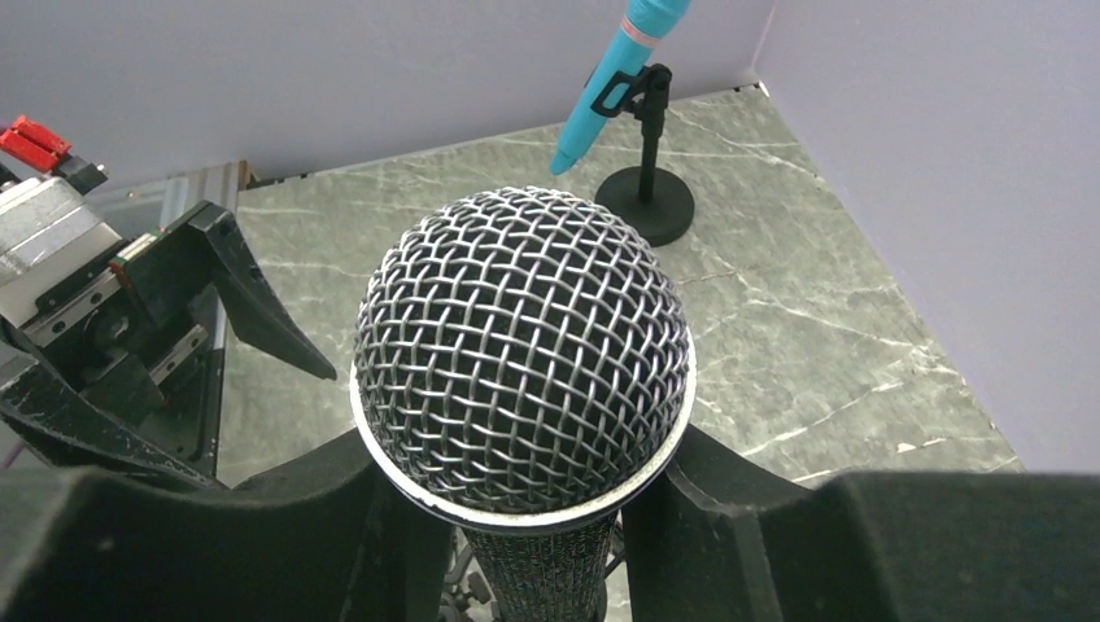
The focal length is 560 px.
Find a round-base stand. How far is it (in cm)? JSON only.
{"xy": [662, 217], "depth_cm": 63.7}
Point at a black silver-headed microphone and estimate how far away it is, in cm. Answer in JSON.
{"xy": [524, 368], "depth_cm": 6.7}
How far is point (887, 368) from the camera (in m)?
0.544
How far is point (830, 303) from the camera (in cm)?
58.6
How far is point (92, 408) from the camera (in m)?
0.262
